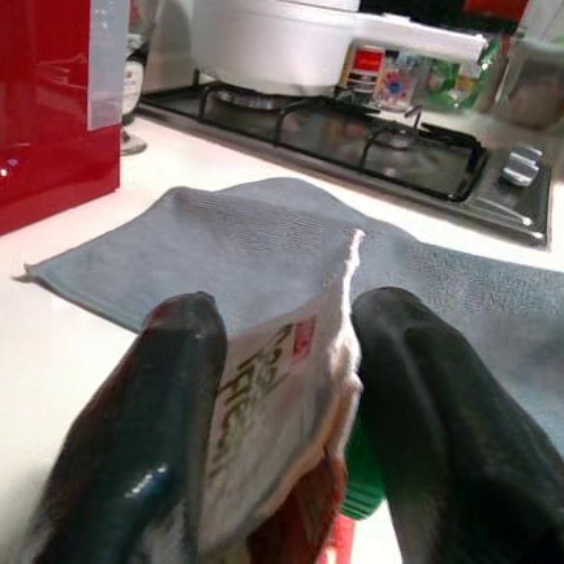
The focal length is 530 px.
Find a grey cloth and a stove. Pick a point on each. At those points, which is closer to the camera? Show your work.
Grey cloth: at (258, 245), depth ≈ 32.8 cm
Stove: at (431, 166), depth ≈ 50.8 cm
Comparison: 32.8 < 50.8
Answer: grey cloth
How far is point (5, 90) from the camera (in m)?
0.277
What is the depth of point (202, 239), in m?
0.332
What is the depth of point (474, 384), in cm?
6.6
